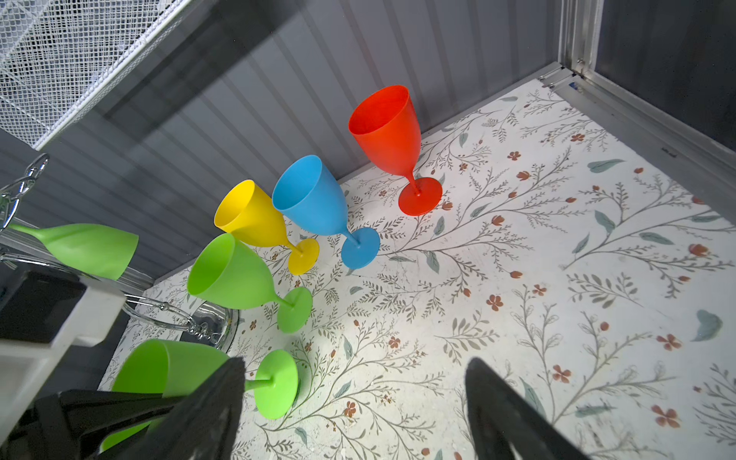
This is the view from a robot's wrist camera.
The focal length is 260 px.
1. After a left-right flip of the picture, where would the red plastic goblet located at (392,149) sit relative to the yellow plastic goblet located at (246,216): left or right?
Left
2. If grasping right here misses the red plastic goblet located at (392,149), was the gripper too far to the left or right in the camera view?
Left
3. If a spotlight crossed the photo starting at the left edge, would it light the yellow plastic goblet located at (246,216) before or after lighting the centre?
Before
